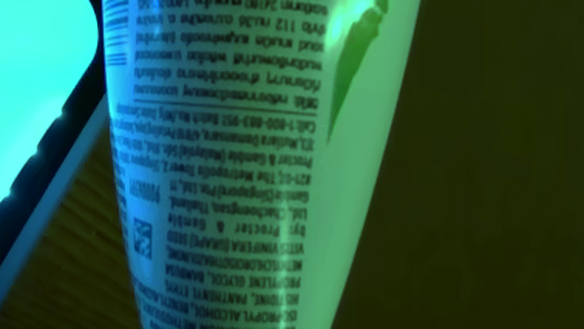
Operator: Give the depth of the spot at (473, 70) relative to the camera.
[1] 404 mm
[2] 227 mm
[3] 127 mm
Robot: [2]
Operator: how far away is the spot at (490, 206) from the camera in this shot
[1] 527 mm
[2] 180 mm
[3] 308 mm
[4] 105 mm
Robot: [3]
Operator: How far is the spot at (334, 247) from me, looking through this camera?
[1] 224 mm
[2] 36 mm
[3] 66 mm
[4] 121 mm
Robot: [3]
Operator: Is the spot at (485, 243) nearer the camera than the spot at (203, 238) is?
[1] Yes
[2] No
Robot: [2]
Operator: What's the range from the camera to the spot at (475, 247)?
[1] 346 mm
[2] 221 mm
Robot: [1]
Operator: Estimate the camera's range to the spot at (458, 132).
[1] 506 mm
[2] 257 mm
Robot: [2]
